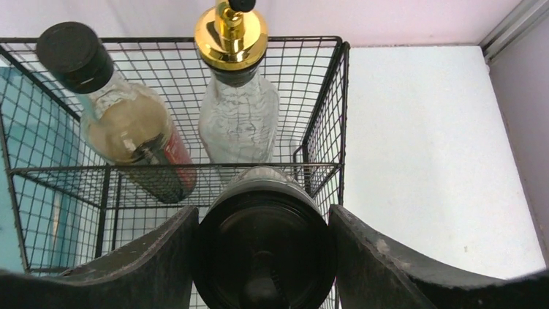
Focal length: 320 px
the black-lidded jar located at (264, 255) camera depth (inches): 4.8
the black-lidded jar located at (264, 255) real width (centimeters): 6.0
